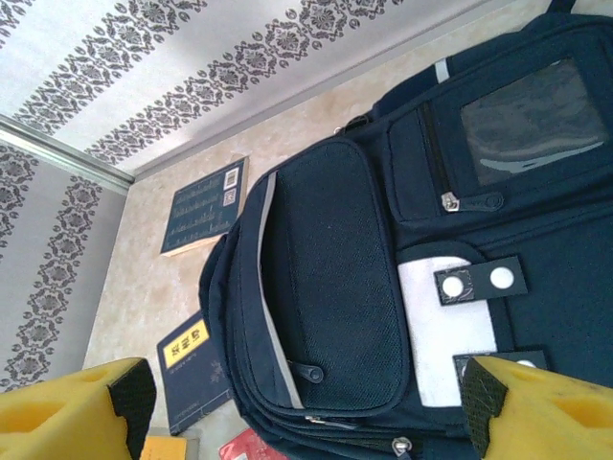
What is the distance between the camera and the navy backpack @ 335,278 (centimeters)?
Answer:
The depth is 32.5 centimeters.
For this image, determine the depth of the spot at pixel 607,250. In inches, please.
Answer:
It's roughly 8.5 inches from the lens.
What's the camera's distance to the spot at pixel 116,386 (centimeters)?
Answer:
Around 7.8 centimeters.
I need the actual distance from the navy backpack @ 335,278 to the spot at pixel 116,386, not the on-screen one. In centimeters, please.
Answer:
Estimated: 25.6 centimeters.
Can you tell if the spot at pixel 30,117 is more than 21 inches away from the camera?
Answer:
yes
